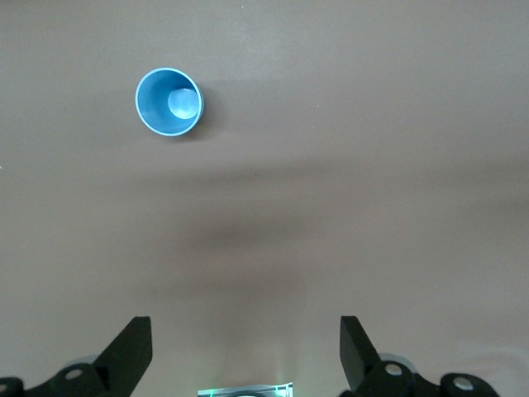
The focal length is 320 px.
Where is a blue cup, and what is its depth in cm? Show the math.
Location: (170, 102)
Edges: (143, 77), (193, 127)
Size in the image = sqrt((193 - 143)^2 + (127 - 77)^2) = 71 px
Actual size: about 9.8 cm
Distance = focal length * actual size / size in the image = 320 * 9.8 / 71 = 44.2 cm
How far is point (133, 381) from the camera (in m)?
0.131
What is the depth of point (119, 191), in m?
0.510
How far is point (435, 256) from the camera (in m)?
0.587
